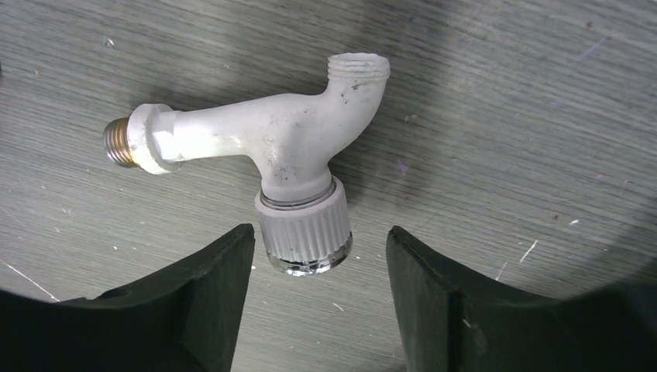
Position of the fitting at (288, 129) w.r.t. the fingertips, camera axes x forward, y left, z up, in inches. (-1.4, 0.4, 1.5)
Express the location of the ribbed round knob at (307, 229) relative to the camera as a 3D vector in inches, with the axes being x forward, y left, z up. (4.9, 0.2, -0.6)
